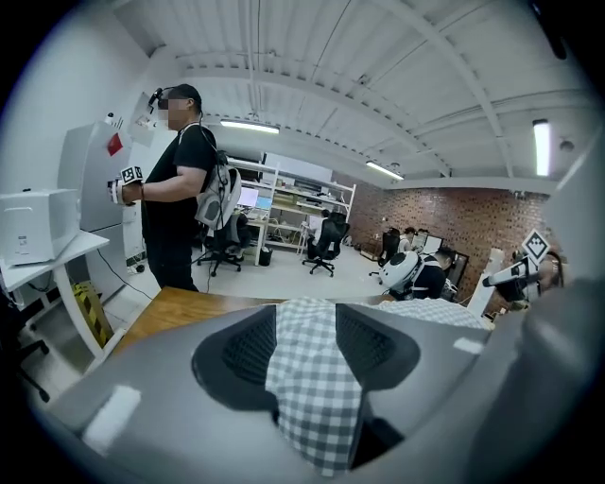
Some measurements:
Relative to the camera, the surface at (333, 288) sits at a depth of 2.0 metres.
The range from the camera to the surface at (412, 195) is 3.3 metres.
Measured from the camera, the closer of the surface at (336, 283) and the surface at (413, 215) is the surface at (336, 283).
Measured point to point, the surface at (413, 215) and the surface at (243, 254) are 4.2 metres apart.
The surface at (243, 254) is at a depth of 2.5 metres.
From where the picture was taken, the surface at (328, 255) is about 2.3 metres away.
